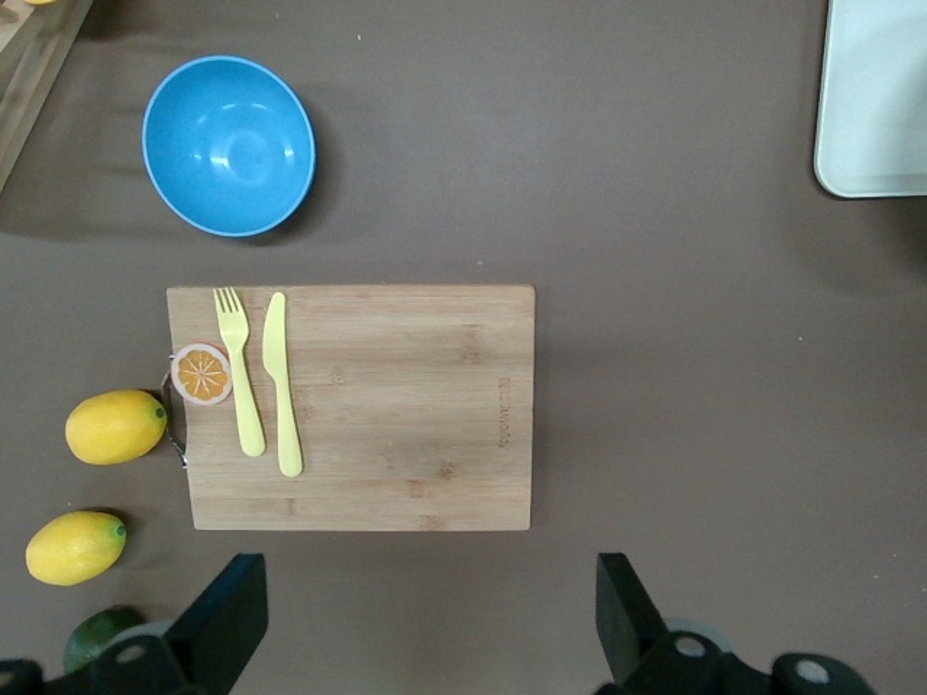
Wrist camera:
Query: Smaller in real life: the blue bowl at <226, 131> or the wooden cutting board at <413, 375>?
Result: blue bowl
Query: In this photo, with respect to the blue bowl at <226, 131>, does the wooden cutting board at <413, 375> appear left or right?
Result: right
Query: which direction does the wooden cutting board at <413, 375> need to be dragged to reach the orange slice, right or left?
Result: left
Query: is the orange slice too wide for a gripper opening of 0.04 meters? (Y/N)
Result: Y.
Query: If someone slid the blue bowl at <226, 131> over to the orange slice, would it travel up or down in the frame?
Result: down
